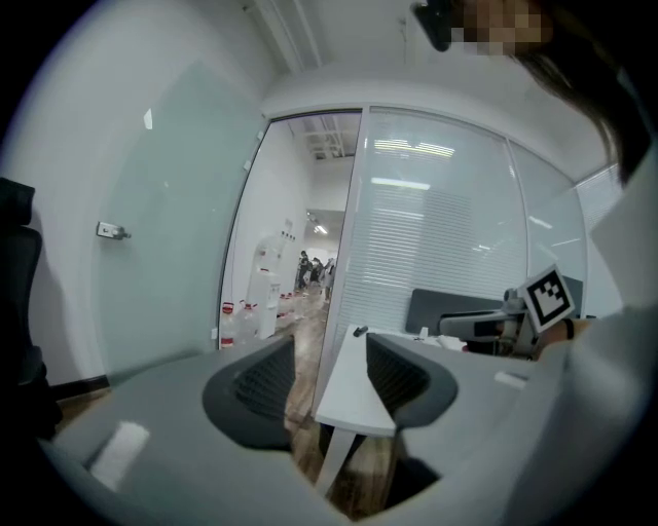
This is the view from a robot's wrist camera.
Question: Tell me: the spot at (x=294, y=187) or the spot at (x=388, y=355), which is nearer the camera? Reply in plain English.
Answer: Depth-wise, of the spot at (x=294, y=187) and the spot at (x=388, y=355), the nearer is the spot at (x=388, y=355).

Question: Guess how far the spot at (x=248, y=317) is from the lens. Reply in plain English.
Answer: The z-distance from the camera to the spot at (x=248, y=317) is 56.8 inches.

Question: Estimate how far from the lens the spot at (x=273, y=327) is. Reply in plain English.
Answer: Measured from the camera, the spot at (x=273, y=327) is 75.1 inches away.

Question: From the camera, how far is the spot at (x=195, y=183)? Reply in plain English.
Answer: The depth of the spot at (x=195, y=183) is 30.1 inches.

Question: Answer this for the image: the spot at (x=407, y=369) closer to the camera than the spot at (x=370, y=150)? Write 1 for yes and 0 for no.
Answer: 1

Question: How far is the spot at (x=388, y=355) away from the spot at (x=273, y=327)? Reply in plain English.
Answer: Measured in 3D, the distance from the spot at (x=388, y=355) to the spot at (x=273, y=327) is 84.9 inches.

